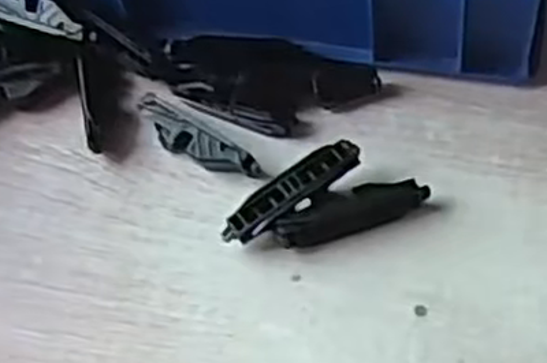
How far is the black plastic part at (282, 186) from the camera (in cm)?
46.7
